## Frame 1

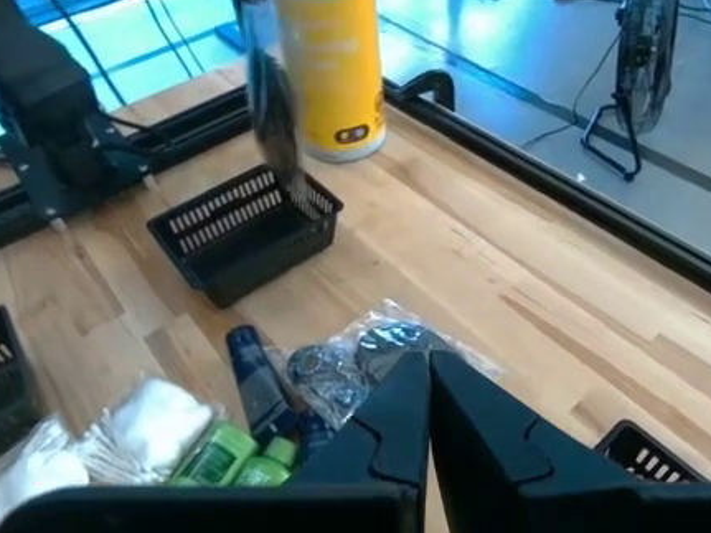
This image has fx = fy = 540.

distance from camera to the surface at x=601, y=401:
399 millimeters
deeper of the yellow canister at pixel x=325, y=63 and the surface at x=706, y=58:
the surface at x=706, y=58
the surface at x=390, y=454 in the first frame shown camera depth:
63 millimeters
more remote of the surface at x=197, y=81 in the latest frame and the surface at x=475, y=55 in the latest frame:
the surface at x=475, y=55 in the latest frame
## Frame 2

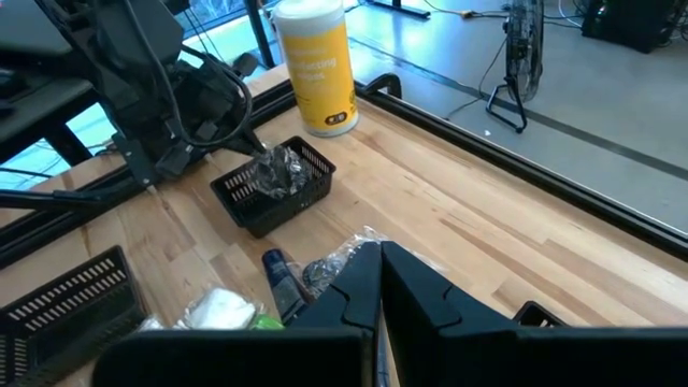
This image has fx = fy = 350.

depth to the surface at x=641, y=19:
2310 millimeters
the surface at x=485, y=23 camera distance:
2902 millimeters
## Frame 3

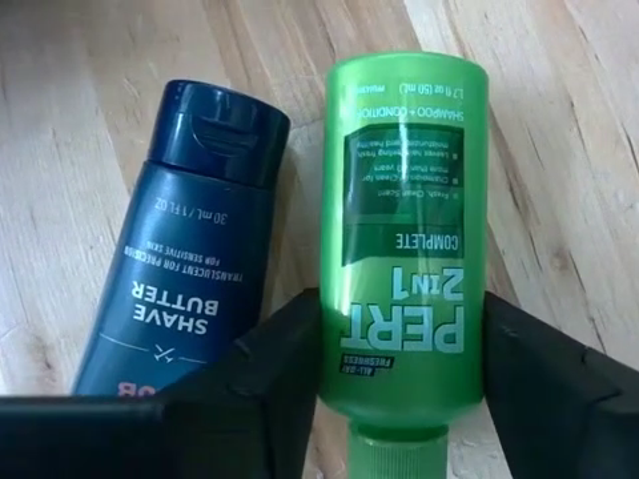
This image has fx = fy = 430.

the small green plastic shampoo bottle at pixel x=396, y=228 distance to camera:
87 millimeters
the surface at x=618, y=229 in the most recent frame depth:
110 millimeters
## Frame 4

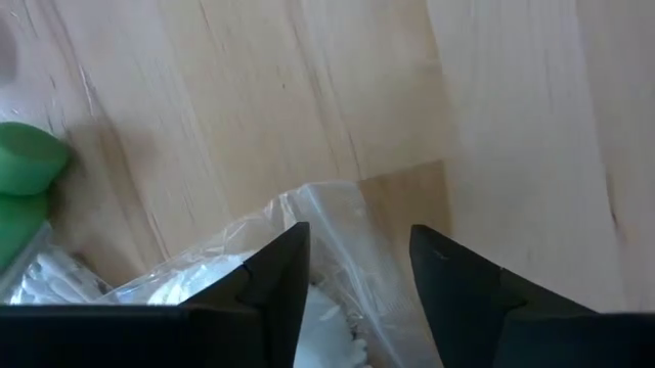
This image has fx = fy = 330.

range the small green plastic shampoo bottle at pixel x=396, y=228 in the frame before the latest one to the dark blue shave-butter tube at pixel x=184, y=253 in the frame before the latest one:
44 millimeters
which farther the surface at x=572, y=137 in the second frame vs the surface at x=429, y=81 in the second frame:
the surface at x=429, y=81 in the second frame
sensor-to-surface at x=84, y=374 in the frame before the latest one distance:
100 millimeters
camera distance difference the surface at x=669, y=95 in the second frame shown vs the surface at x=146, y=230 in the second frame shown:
1415 millimeters
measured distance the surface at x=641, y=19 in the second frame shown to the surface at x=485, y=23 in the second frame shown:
1042 millimeters
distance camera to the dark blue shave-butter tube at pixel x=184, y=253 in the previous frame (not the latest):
92 millimeters
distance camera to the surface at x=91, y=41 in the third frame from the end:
336 millimeters
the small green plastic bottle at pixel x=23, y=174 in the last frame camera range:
118 millimeters
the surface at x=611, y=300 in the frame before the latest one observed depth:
108 millimeters
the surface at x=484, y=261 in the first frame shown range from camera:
511 millimeters
